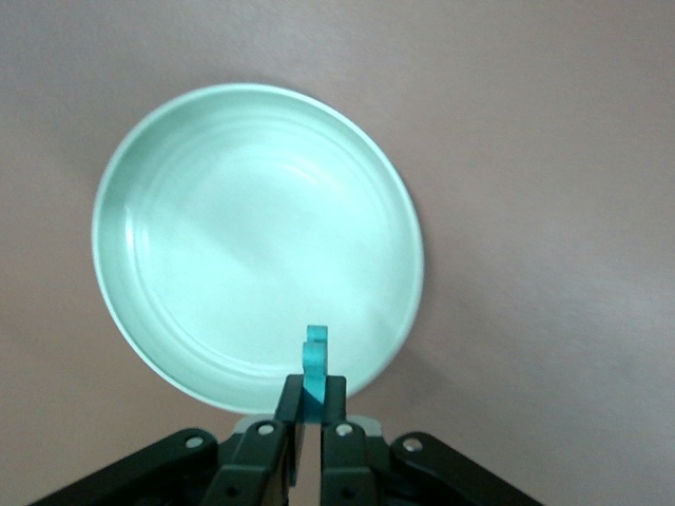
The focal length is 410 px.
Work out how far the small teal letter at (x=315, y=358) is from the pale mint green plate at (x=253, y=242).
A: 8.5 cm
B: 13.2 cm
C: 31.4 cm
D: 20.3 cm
B
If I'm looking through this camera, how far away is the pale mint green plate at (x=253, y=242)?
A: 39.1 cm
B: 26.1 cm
B
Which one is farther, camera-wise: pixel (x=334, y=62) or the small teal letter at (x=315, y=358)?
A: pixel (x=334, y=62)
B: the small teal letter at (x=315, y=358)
A
